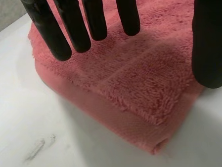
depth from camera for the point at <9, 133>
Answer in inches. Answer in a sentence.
The point at <9, 133> has a depth from the camera of 6.9in.
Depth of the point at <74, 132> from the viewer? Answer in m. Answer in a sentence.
The camera is separated from the point at <74, 132> by 0.136m.
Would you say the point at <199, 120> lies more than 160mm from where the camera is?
No.
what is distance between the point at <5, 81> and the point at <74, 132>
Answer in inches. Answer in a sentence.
A string stretched from the point at <5, 81> to the point at <74, 132> would measure 6.9in.
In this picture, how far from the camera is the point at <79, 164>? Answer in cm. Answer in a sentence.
The camera sees the point at <79, 164> at a depth of 11.7cm.
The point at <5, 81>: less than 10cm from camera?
No.
